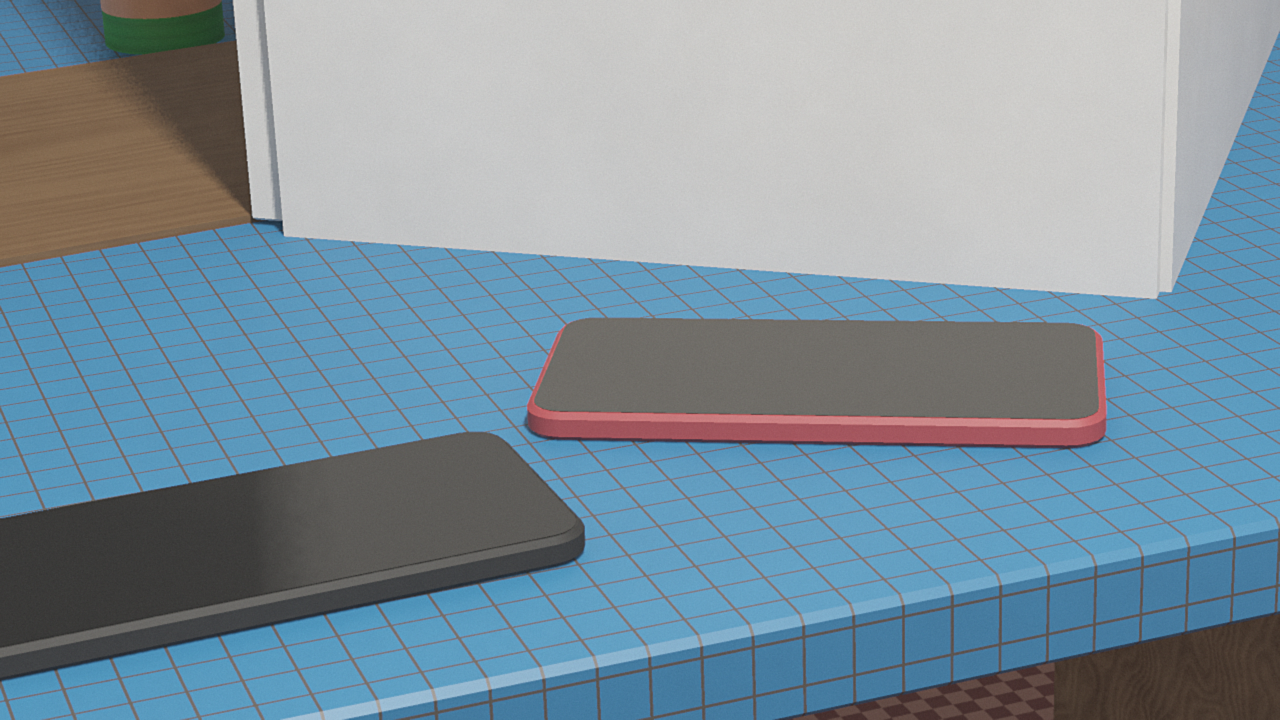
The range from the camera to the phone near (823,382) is 31.2 inches.
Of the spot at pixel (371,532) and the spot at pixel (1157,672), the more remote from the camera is the spot at pixel (1157,672).
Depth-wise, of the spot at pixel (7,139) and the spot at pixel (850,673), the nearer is the spot at pixel (850,673).
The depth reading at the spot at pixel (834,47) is 34.2 inches.
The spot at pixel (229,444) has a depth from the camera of 31.0 inches.
